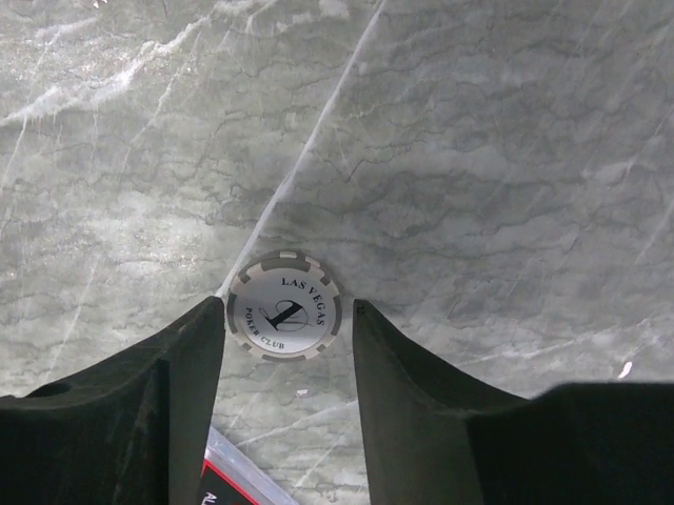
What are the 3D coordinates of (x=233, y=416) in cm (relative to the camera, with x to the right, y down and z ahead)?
(-4.2, 6.6, 18.3)

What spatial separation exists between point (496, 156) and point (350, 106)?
0.051m

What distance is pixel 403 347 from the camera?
10.0 cm

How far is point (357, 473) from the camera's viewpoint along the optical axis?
0.200 m

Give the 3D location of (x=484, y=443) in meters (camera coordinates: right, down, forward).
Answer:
(0.015, 0.019, 0.046)

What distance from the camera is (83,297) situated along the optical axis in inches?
6.21

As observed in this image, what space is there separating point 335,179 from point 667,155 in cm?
11.0

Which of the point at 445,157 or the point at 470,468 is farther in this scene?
the point at 445,157

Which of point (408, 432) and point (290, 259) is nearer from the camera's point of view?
point (408, 432)

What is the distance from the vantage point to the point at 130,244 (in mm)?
152

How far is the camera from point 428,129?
0.483ft

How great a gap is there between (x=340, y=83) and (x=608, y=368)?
0.153 meters

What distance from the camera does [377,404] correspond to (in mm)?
94

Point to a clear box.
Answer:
(237, 477)

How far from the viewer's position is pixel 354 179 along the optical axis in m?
0.151

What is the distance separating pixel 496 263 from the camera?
167mm

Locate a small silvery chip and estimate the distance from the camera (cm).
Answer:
[283,305], 15.0 cm

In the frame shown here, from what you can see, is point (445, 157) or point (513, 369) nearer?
point (445, 157)

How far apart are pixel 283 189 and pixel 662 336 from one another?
6.18 inches
